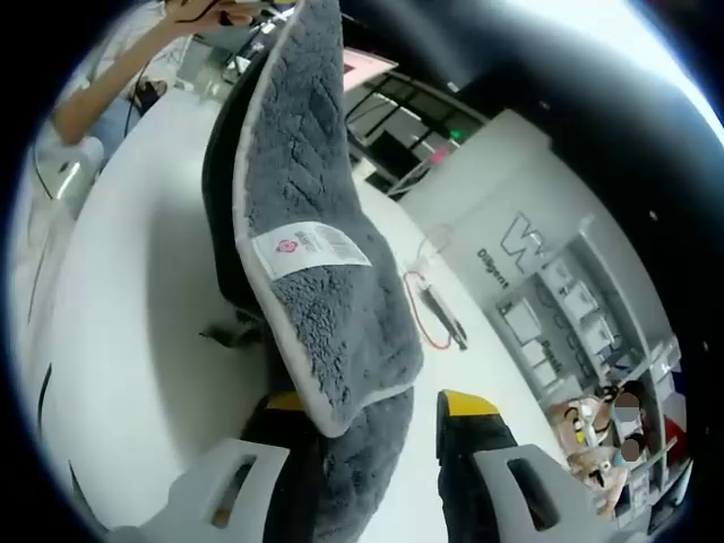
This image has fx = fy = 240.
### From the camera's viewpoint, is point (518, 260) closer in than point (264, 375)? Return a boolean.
false

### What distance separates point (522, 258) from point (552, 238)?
I'd say 45 centimeters.

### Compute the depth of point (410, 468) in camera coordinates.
It's 18 centimeters away.

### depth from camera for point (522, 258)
Its depth is about 227 centimeters.

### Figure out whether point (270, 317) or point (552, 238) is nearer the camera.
Point (270, 317) is closer.

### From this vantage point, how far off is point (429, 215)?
Depth: 263 centimeters.

